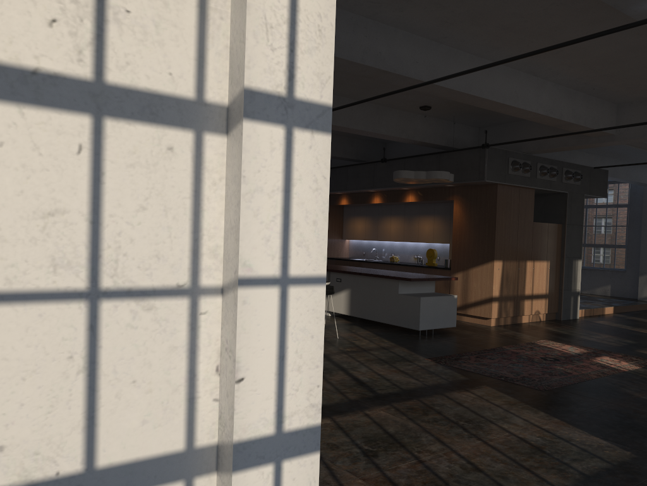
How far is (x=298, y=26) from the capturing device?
2198 millimetres

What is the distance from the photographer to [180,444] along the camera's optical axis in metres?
2.12

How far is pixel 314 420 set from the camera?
2335 mm

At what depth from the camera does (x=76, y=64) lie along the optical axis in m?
1.85

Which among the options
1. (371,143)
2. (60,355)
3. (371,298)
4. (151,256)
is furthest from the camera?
(371,143)

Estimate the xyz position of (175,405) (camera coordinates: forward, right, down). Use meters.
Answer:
(2.11, -0.65, 0.57)

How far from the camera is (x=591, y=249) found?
18.8 meters

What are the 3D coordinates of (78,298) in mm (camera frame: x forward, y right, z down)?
(1882, -906, 145)

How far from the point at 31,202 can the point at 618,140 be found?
9480mm

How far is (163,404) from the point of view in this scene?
2.08 meters

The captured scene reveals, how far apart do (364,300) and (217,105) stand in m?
8.36

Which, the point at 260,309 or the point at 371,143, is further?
the point at 371,143

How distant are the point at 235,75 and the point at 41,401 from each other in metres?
1.33

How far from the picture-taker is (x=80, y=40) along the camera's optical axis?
185 centimetres

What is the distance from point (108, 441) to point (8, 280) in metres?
0.65

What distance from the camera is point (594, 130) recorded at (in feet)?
27.7

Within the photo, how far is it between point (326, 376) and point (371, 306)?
153 inches

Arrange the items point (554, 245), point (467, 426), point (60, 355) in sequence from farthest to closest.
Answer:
point (554, 245), point (467, 426), point (60, 355)

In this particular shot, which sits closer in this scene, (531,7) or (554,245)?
(531,7)

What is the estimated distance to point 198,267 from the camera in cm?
214

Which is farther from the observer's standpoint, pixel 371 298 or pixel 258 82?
pixel 371 298

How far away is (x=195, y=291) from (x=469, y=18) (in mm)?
5018

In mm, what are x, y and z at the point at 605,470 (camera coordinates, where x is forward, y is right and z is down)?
(3984, 1841, 1530)
